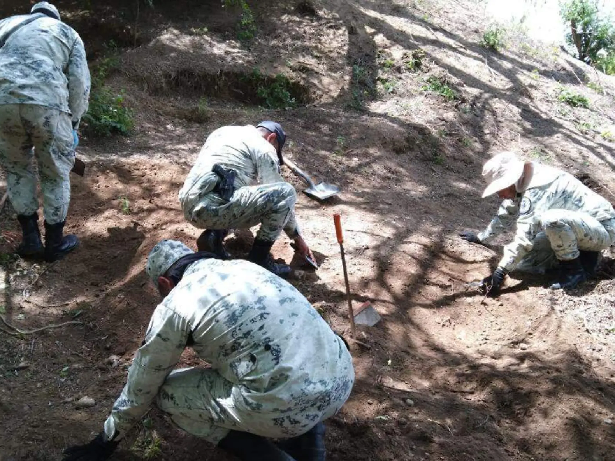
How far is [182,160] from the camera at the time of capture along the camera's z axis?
572 cm

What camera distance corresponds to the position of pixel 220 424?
7.80 ft

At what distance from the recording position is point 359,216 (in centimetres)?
551

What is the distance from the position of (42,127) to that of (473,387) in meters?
3.42

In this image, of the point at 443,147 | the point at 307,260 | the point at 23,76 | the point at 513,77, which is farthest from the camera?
the point at 513,77

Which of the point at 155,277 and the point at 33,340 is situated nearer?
the point at 155,277

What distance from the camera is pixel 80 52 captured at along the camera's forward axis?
162 inches

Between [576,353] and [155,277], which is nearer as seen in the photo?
[155,277]

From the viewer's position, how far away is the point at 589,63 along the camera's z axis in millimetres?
12465

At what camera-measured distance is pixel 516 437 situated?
3156 millimetres

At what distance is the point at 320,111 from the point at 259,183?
3.63 metres

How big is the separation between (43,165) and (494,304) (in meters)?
3.70

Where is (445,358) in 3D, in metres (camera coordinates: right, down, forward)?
(0.96, 0.90, 3.87)

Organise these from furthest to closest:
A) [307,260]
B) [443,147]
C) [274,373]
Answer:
[443,147], [307,260], [274,373]

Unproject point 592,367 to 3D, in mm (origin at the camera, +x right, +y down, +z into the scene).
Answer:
(1927, 926, 3769)

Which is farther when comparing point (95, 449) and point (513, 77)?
point (513, 77)

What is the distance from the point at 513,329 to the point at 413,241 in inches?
49.9

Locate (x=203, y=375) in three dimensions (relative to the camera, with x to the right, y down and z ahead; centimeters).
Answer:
(-46, 64, 243)

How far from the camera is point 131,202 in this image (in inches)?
200

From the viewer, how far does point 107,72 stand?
7079mm

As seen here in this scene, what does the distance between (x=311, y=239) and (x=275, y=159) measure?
3.44ft

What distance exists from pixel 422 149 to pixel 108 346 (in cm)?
514

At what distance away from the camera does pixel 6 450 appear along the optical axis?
99.8 inches
